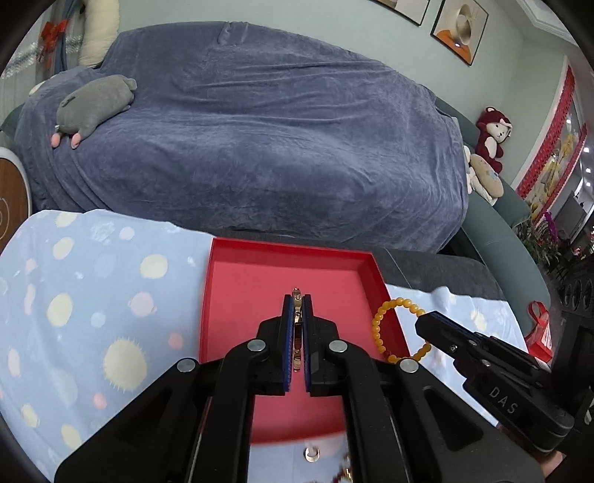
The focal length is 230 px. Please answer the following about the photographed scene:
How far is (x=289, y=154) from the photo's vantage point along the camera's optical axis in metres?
0.740

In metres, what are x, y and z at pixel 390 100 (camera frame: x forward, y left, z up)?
(1.029, -0.521, 0.790)

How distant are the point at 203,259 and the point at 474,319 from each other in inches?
21.53

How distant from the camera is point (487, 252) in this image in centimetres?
84.7

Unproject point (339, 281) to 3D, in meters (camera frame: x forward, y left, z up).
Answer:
(0.351, -0.066, -0.063)

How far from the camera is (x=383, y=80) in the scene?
41.10 inches

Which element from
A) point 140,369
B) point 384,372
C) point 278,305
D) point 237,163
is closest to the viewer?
point 384,372

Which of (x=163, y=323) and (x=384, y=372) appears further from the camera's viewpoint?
(x=163, y=323)

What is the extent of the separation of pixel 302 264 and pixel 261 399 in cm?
20.0

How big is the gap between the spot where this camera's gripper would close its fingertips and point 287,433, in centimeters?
17.8

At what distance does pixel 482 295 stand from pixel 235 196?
807mm

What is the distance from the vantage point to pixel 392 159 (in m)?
0.974

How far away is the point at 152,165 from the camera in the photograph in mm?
605

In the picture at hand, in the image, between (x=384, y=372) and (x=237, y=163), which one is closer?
(x=384, y=372)

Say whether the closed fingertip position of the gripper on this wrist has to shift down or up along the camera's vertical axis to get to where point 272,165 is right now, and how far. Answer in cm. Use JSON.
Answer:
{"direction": "up", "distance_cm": 28.2}

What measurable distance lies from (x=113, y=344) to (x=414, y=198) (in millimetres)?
1062

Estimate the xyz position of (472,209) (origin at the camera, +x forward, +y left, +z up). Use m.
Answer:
(1.040, -1.022, 0.188)

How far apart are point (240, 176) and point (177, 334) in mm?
570

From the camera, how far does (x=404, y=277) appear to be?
0.406m

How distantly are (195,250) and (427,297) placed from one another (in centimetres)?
42.0

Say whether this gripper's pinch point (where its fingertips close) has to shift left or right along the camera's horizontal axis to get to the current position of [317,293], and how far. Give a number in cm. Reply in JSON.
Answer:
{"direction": "right", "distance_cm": 3.0}

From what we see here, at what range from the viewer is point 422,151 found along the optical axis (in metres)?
1.054

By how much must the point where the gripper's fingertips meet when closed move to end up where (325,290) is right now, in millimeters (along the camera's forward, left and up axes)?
(203, -41, -38)

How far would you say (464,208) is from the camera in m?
1.009

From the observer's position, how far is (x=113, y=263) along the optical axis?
254 mm

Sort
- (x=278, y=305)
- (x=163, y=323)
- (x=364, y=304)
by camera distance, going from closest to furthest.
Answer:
1. (x=163, y=323)
2. (x=278, y=305)
3. (x=364, y=304)

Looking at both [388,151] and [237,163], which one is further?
[388,151]
